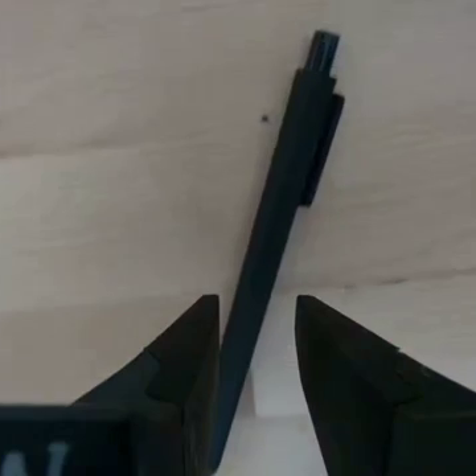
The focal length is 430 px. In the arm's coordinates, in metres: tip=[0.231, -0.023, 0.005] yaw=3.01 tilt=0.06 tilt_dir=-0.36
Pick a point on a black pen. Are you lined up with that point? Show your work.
Black pen: pixel (278, 198)
Where the gripper would land: (264, 288)
Offset right in the image ≈ 0.003 m
Offset up in the image ≈ 0.026 m
Image right, in the arm's axes = (cos(yaw), sin(yaw)) = (cos(3.01), sin(3.01)) = (-0.991, 0.131)
Image up, in the arm's axes = (-sin(yaw), cos(yaw)) = (-0.131, -0.991)
Move = offset right · image right + offset up · image up = 0.003 · (-0.991, 0.131) + 0.026 · (-0.131, -0.991) = (-0.006, -0.025) m
Target = tip + move = (0.231, -0.023) + (-0.006, -0.025) = (0.225, -0.048) m
Length of the move = √((-0.006)² + (-0.025)²) = 0.026 m
Lined up (within 0.02 m)? 0.026 ≥ 0.02, so no
